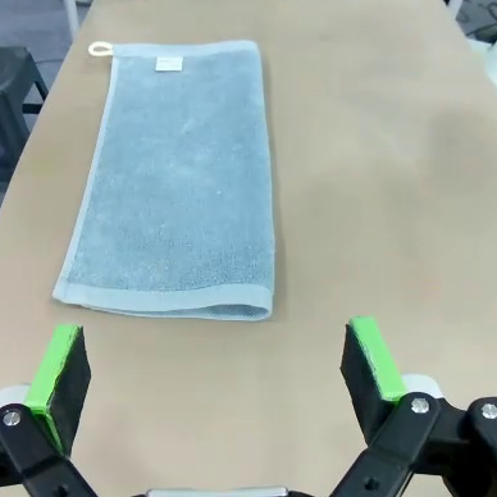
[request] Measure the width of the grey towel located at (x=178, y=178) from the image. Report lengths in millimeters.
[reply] ~181 millimeters
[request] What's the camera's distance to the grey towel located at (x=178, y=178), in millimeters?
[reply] ~447 millimeters
